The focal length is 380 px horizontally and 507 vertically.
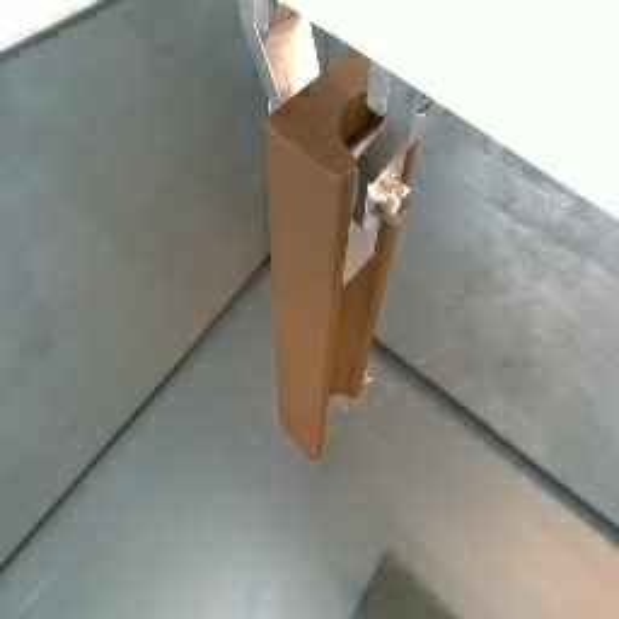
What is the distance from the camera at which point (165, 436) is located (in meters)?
0.312

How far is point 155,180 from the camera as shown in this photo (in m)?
0.323

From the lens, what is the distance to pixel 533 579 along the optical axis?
266mm

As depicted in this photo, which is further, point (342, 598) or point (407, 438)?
point (407, 438)

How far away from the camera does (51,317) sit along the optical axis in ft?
0.914

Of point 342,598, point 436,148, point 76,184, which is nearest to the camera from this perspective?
point 342,598

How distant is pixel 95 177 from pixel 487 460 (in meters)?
0.355

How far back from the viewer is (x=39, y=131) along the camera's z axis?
275mm

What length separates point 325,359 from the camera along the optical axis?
161 mm

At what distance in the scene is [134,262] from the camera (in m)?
0.313

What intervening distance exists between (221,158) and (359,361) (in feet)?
0.753

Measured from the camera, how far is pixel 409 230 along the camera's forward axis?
33.0 cm

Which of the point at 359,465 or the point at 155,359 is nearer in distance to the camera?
the point at 359,465

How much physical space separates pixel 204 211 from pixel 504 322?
26.7cm

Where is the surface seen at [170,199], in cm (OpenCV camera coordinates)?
(-11.5, -7.4, 33.1)

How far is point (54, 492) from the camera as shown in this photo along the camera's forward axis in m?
0.279

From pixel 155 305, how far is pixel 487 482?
0.292 m

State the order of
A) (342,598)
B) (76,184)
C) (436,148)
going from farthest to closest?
(436,148), (76,184), (342,598)

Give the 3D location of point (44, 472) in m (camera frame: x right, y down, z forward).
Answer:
(-0.190, 0.089, 0.276)

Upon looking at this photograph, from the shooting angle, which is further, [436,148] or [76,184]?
[436,148]

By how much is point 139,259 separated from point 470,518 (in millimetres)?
305

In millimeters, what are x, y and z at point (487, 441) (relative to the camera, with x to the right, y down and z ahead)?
(153, 80, 311)

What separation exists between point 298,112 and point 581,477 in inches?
11.71
